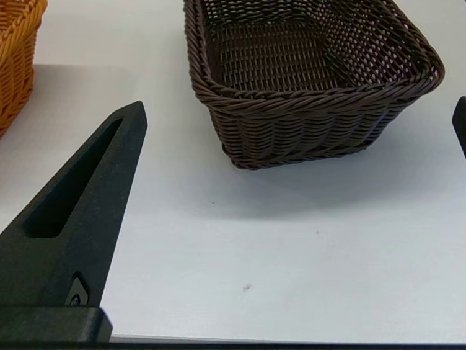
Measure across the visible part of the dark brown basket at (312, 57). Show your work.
True size ≈ 21.6 cm
Edges: (189, 64), (419, 30)
Size in pixels = √((419 - 189)² + (64 - 30)²) = 232 px
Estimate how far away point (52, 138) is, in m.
0.404
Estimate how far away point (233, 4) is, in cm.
54.8
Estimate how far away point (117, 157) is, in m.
0.103
